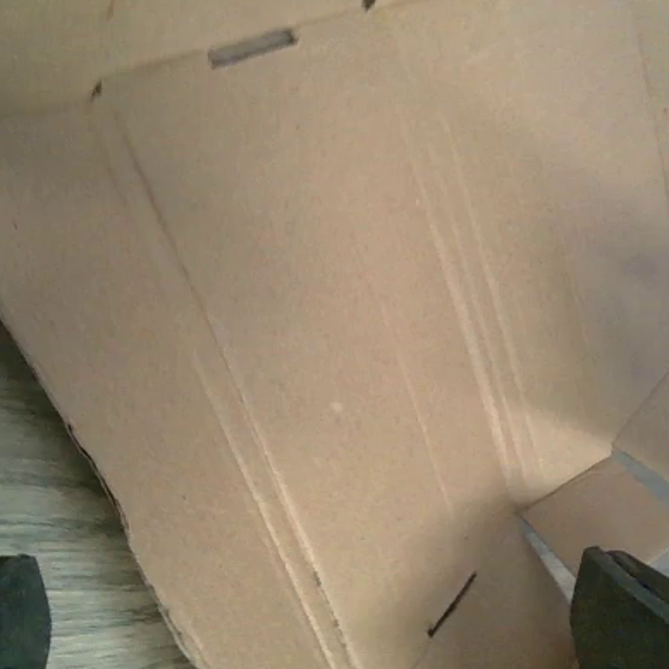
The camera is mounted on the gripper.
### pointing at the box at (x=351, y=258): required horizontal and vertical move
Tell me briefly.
Move 1.2 cm right and 1.4 cm up.

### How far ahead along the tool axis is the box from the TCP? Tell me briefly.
The box: 11.0 cm.

